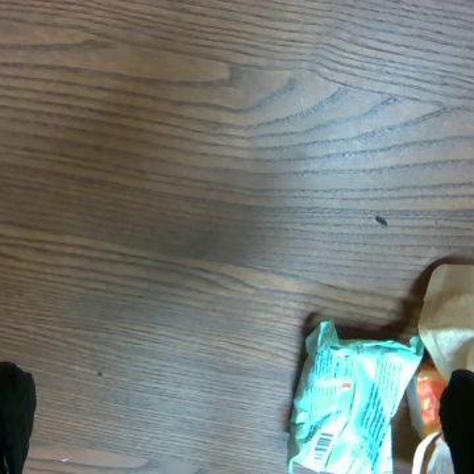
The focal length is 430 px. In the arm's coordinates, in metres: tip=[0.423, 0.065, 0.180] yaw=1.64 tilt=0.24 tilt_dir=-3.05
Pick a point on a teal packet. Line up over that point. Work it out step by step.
Teal packet: pixel (358, 373)
Spot straight below the gripper: (233, 230)
Gap right in the image ≈ 0.078 m
Gap up in the image ≈ -0.085 m
Image right, in the arm's axes = (cos(yaw), sin(yaw)) = (cos(1.64), sin(1.64)) = (-0.069, 0.998)
Image up, in the arm's axes = (-sin(yaw), cos(yaw)) = (-0.998, -0.069)
Move = gap right × image right + gap up × image up = 0.078 × (-0.069, 0.998) + (-0.085) × (-0.998, -0.069) = (0.079, 0.084) m
Goal = tip + move = (0.423, 0.065) + (0.079, 0.084) = (0.502, 0.149) m
Distance to move = √(0.079² + 0.084²) = 0.115 m
Already lined up (within 0.02 m)? 0.115 ≥ 0.02, so no
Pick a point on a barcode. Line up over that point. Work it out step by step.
Barcode: pixel (324, 443)
Spot straight below the gripper: (233, 230)
Gap right in the image ≈ 0.062 m
Gap up in the image ≈ -0.142 m
Image right, in the arm's axes = (cos(yaw), sin(yaw)) = (cos(1.64), sin(1.64)) = (-0.069, 0.998)
Image up, in the arm's axes = (-sin(yaw), cos(yaw)) = (-0.998, -0.069)
Move = gap right × image right + gap up × image up = 0.062 × (-0.069, 0.998) + (-0.142) × (-0.998, -0.069) = (0.137, 0.072) m
Goal = tip + move = (0.423, 0.065) + (0.137, 0.072) = (0.560, 0.137) m
Distance to move = √(0.137² + 0.072²) = 0.155 m
Already lined up (within 0.02 m)? 0.155 ≥ 0.02, so no
